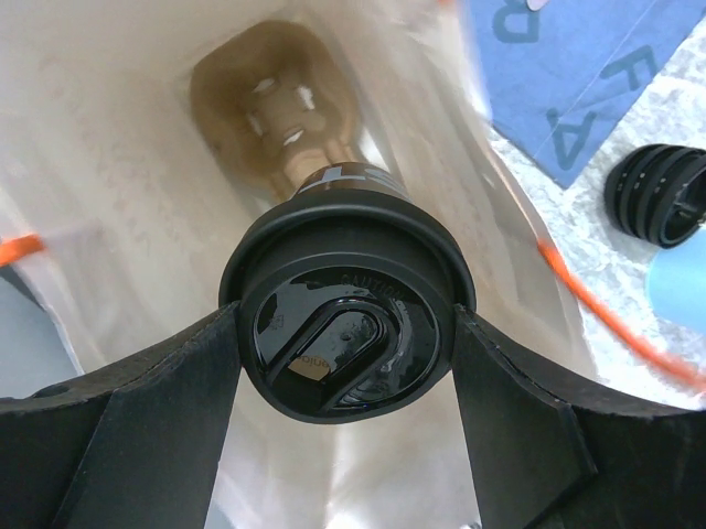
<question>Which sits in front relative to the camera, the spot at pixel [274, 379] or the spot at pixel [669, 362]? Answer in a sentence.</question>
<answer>The closer one is the spot at pixel [274, 379].</answer>
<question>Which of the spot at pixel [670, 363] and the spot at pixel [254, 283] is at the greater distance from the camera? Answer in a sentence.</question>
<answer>The farther one is the spot at pixel [670, 363].</answer>
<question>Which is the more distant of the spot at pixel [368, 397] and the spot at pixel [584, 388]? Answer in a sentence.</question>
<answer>The spot at pixel [368, 397] is deeper.</answer>
